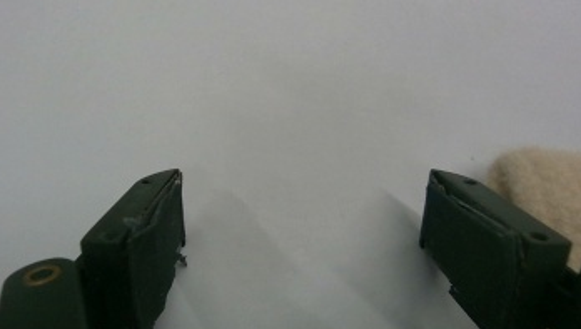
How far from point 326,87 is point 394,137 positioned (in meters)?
0.032

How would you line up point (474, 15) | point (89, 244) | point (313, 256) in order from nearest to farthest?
point (89, 244)
point (313, 256)
point (474, 15)

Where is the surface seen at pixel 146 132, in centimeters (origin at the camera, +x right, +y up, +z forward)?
(-5.1, 1.1, 12.6)

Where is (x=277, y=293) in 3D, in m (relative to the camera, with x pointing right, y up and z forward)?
(-0.004, -0.036, 0.101)

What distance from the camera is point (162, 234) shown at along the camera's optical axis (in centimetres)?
7.4

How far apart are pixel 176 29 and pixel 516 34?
0.473 ft

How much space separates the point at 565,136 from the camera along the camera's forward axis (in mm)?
132

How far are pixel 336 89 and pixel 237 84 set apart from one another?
3.7 centimetres

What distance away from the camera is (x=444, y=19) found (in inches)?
6.39

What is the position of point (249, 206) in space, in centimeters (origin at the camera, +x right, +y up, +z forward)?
(-1.3, -1.3, 11.4)

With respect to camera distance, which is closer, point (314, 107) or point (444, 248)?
point (444, 248)

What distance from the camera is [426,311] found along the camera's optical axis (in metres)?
0.101

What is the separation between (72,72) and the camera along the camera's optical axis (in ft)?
0.457

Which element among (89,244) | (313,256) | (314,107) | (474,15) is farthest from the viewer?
(474,15)

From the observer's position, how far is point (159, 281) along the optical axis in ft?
0.234

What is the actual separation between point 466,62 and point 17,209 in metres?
0.170

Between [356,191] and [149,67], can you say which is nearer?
[356,191]

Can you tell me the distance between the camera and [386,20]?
160 mm

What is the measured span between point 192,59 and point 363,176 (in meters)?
0.081

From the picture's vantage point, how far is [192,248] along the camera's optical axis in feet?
0.349

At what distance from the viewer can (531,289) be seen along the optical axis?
65 mm

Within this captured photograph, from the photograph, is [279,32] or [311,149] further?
[279,32]

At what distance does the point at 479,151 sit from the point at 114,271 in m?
0.118
